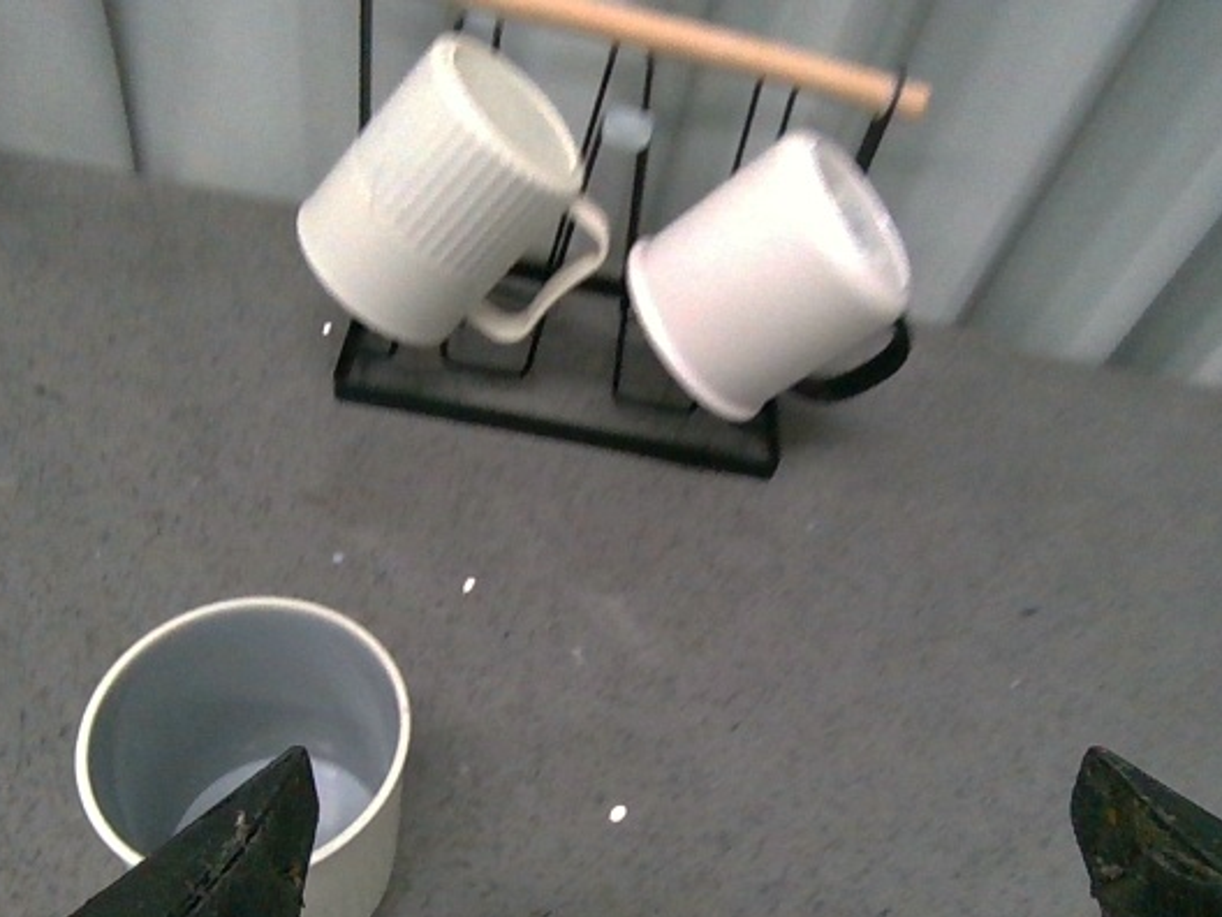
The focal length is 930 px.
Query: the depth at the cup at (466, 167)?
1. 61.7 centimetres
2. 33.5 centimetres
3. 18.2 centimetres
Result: 2
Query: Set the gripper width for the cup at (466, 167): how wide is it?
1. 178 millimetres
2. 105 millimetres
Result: 2
